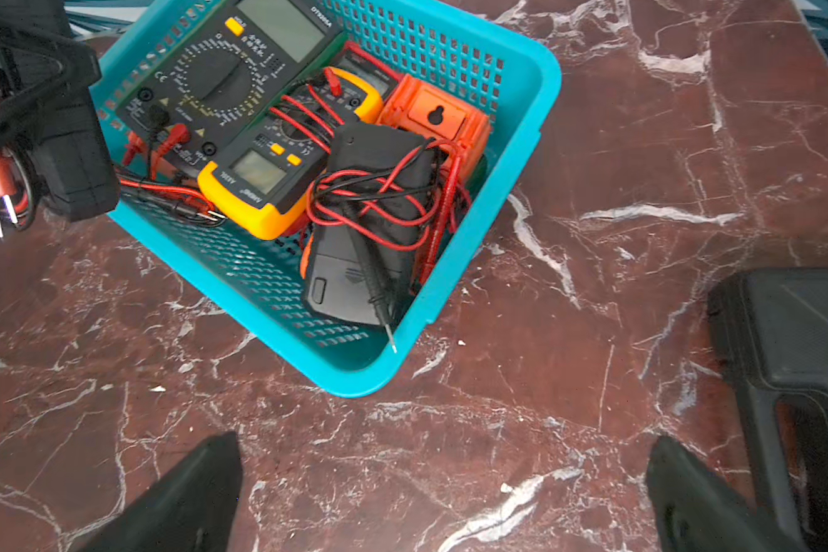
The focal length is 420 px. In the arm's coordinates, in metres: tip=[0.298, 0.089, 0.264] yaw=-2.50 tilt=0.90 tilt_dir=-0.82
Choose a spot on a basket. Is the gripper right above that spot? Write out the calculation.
Basket: at (353, 372)
Going straight down, the gripper lands at: (480, 435)
Gap right in the picture ≈ -0.070 m
Gap up in the picture ≈ 0.031 m
Picture right, in the arm's axes = (cos(yaw), sin(yaw)) = (cos(-2.50), sin(-2.50)) = (-0.801, -0.598)
Picture up, in the arm's axes = (-sin(yaw), cos(yaw)) = (0.598, -0.801)
Move = gap right × picture right + gap up × picture up = -0.070 × (-0.801, -0.598) + 0.031 × (0.598, -0.801) = (0.075, 0.017) m
Goal = tip + move = (0.298, 0.089) + (0.075, 0.017) = (0.373, 0.106) m
Distance to move = √(0.075² + 0.017²) = 0.077 m
Lined up (within 0.02 m)? 0.077 ≥ 0.02, so no
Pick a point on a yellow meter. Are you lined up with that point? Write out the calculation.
Yellow meter: at (263, 184)
Going straight down, the gripper lands at: (480, 435)
Gap right in the picture ≈ -0.145 m
Gap up in the picture ≈ 0.148 m
Picture right, in the arm's axes = (cos(yaw), sin(yaw)) = (cos(-2.50), sin(-2.50)) = (-0.801, -0.598)
Picture up, in the arm's axes = (-sin(yaw), cos(yaw)) = (0.598, -0.801)
Move = gap right × picture right + gap up × picture up = -0.145 × (-0.801, -0.598) + 0.148 × (0.598, -0.801) = (0.205, -0.032) m
Goal = tip + move = (0.298, 0.089) + (0.205, -0.032) = (0.503, 0.057) m
Distance to move = √(0.205² + (-0.032)²) = 0.207 m
Lined up (within 0.02 m)? 0.207 ≥ 0.02, so no
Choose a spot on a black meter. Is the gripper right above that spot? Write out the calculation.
Black meter: at (372, 211)
Going straight down, the gripper lands at: (480, 435)
Gap right in the picture ≈ -0.058 m
Gap up in the picture ≈ 0.117 m
Picture right, in the arm's axes = (cos(yaw), sin(yaw)) = (cos(-2.50), sin(-2.50)) = (-0.801, -0.598)
Picture up, in the arm's axes = (-sin(yaw), cos(yaw)) = (0.598, -0.801)
Move = gap right × picture right + gap up × picture up = -0.058 × (-0.801, -0.598) + 0.117 × (0.598, -0.801) = (0.116, -0.059) m
Goal = tip + move = (0.298, 0.089) + (0.116, -0.059) = (0.414, 0.030) m
Distance to move = √(0.116² + (-0.059)²) = 0.130 m
Lined up (within 0.02 m)? 0.130 ≥ 0.02, so no
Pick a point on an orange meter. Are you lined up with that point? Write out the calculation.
Orange meter: at (438, 112)
Going straight down, the gripper lands at: (480, 435)
Gap right in the picture ≈ -0.023 m
Gap up in the picture ≈ 0.210 m
Picture right, in the arm's axes = (cos(yaw), sin(yaw)) = (cos(-2.50), sin(-2.50)) = (-0.801, -0.598)
Picture up, in the arm's axes = (-sin(yaw), cos(yaw)) = (0.598, -0.801)
Move = gap right × picture right + gap up × picture up = -0.023 × (-0.801, -0.598) + 0.210 × (0.598, -0.801) = (0.144, -0.154) m
Goal = tip + move = (0.298, 0.089) + (0.144, -0.154) = (0.442, -0.065) m
Distance to move = √(0.144² + (-0.154)²) = 0.211 m
Lined up (within 0.02 m)? 0.211 ≥ 0.02, so no
